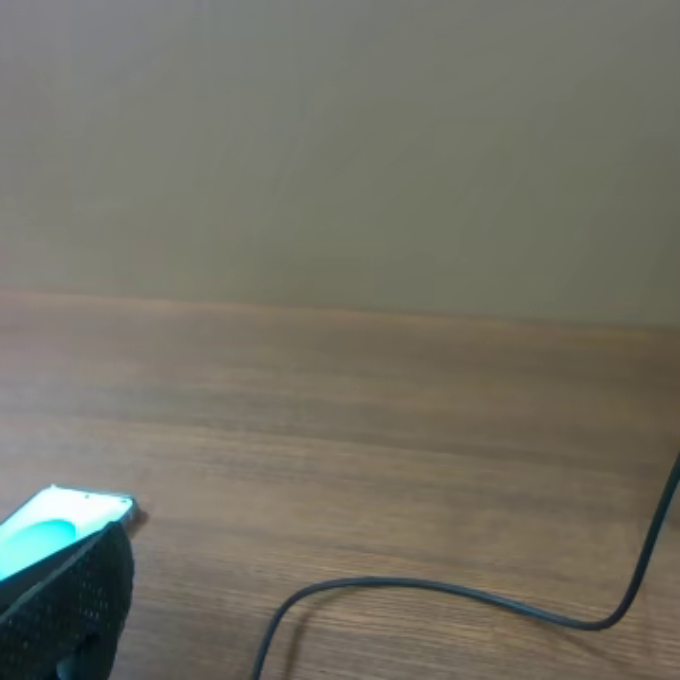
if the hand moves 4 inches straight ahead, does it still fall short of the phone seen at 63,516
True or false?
True
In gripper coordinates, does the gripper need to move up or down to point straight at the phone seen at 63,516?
For pointing at the phone seen at 63,516, the required vertical shift in the gripper's own frame is down.
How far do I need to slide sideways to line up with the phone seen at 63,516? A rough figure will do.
The off-center distance of the phone seen at 63,516 from the gripper centerline is 9 inches left.
